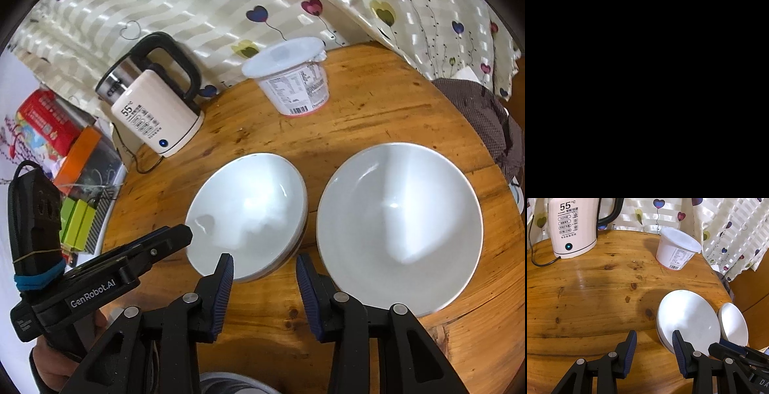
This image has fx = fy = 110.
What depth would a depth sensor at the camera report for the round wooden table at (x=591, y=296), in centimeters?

18.7

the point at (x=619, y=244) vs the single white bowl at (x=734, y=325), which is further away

point at (x=619, y=244)

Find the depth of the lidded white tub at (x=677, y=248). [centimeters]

22.9

